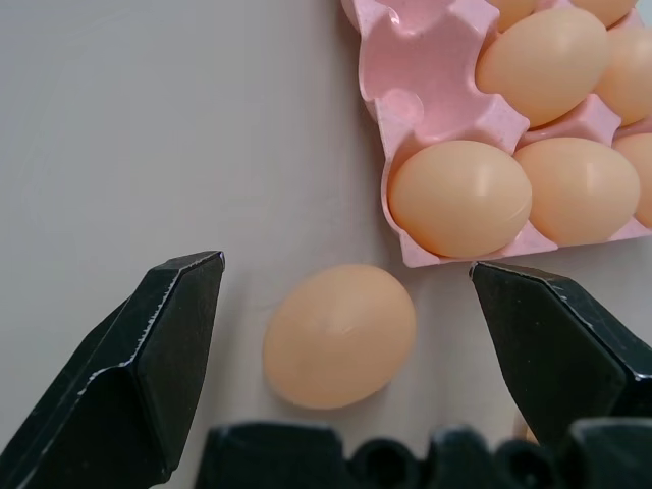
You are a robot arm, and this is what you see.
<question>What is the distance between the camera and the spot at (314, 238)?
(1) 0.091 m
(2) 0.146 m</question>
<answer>(2) 0.146 m</answer>
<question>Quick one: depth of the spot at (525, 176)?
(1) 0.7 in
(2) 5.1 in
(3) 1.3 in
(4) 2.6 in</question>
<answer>(2) 5.1 in</answer>
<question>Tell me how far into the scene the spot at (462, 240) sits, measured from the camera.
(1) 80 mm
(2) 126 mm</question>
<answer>(2) 126 mm</answer>
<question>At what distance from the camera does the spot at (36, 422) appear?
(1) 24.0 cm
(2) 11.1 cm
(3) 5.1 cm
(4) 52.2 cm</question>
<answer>(3) 5.1 cm</answer>
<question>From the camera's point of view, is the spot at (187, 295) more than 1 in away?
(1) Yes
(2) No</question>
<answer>(1) Yes</answer>
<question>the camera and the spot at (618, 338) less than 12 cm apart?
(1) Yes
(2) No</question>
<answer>(1) Yes</answer>
